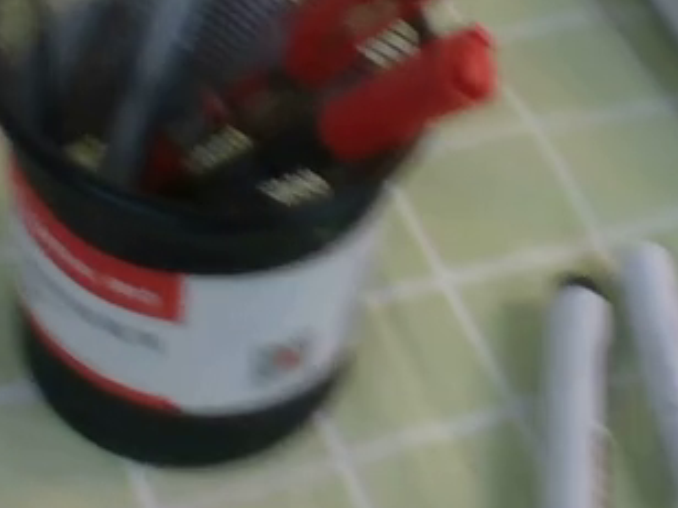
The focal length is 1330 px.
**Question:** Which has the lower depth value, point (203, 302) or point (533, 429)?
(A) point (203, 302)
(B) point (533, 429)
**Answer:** A

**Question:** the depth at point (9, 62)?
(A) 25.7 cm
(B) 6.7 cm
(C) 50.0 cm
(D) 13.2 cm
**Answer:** A

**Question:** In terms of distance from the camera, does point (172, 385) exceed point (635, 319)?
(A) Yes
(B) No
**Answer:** B

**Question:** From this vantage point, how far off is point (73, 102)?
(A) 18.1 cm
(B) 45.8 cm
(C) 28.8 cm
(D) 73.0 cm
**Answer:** C

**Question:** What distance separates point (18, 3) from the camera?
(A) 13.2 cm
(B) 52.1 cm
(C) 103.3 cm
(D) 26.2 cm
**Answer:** D

